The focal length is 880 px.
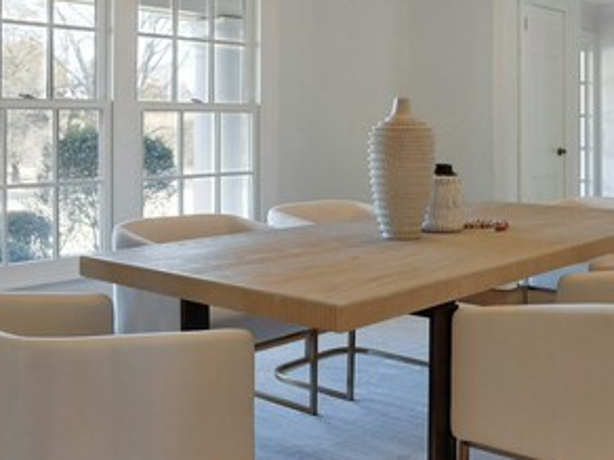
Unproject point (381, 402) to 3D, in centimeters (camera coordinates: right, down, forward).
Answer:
(30, 68, 341)

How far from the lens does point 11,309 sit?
2.11 m

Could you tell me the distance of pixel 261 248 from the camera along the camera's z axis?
8.22ft

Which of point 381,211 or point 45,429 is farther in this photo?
point 381,211

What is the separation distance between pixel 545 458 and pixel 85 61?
3.25 m

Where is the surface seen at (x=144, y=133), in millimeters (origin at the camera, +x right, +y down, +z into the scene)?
(-812, -487, 4594)

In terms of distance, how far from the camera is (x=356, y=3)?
5649 mm

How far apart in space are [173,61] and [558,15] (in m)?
2.97

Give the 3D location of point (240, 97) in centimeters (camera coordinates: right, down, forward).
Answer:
(-36, -74, 505)

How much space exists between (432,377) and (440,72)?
4.05 m

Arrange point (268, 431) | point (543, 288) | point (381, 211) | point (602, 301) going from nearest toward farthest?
point (602, 301)
point (381, 211)
point (268, 431)
point (543, 288)

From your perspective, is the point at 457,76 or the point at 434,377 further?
the point at 457,76

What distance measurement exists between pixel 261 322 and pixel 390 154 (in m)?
0.85

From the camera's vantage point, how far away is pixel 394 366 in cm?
390

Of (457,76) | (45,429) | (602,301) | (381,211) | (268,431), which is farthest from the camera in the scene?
(457,76)

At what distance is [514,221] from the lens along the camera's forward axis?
9.98 ft

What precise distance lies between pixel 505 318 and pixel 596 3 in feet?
23.2

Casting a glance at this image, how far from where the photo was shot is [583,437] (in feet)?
5.83

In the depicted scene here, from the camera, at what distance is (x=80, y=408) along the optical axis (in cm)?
156

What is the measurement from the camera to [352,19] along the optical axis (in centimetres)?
563

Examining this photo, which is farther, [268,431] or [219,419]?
[268,431]

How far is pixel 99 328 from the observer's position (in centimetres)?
224

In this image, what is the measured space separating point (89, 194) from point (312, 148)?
151 cm
